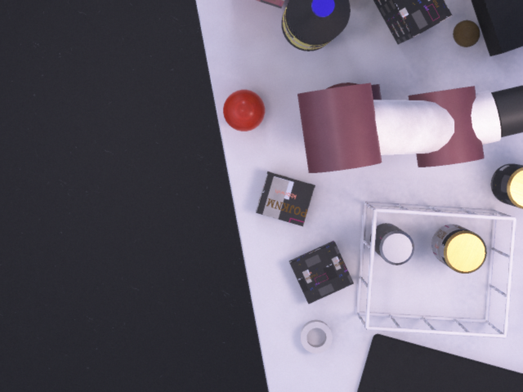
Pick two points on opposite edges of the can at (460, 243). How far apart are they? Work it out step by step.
True size ~ 6.5 cm
Endpoints: (449, 267), (468, 229)
Apparent size = sqrt((468 - 449)**2 + (267 - 229)**2) = 42 px
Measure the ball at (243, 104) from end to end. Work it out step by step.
True size ~ 6.4 cm
Endpoints: (243, 90), (243, 131)
Apparent size = 131 - 90 = 41 px
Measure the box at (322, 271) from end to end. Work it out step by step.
True size ~ 7.8 cm
Endpoints: (299, 282), (343, 262)
Apparent size = sqrt((343 - 299)**2 + (282 - 262)**2) = 48 px
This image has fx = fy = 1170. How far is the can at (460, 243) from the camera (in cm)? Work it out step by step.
Depth = focal length * true size / apparent size = 1170 * 6.5 / 42 = 181.1 cm
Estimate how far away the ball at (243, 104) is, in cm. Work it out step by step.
Depth = focal length * true size / apparent size = 1170 * 6.4 / 41 = 182.6 cm
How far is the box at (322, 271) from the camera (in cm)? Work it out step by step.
Depth = focal length * true size / apparent size = 1170 * 7.8 / 48 = 190.1 cm
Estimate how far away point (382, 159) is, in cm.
189.8
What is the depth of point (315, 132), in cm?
149.6
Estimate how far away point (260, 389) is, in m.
2.78
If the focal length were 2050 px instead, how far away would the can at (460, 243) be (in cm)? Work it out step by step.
Depth = focal length * true size / apparent size = 2050 * 6.5 / 42 = 317.3 cm
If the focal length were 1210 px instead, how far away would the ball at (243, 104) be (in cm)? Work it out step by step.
Depth = focal length * true size / apparent size = 1210 * 6.4 / 41 = 188.9 cm
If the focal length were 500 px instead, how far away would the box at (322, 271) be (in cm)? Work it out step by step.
Depth = focal length * true size / apparent size = 500 * 7.8 / 48 = 81.2 cm
